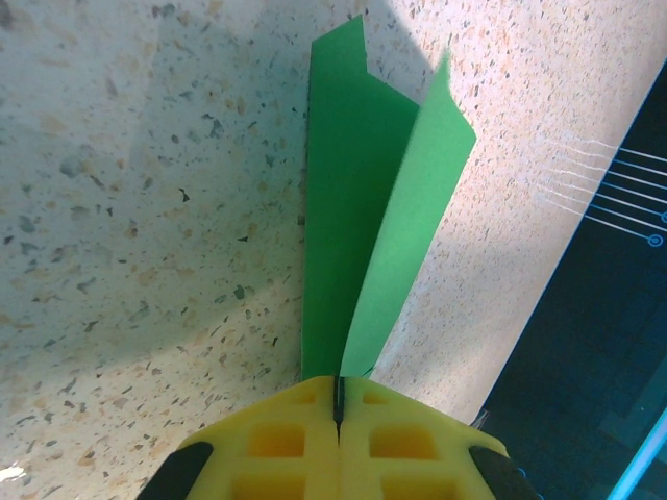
<question>Where does the paper seen at [380, 190] sit, left or right, with respect to the gripper?</question>
<answer>right</answer>
<question>Where along the depth axis is the paper seen at [380, 190], counting from the camera?</question>
<answer>around 127 mm</answer>
<question>Please tell me how far I should go up or down in the end effector's frame to center on the paper seen at [380, 190].</question>
<answer>32 mm up</answer>
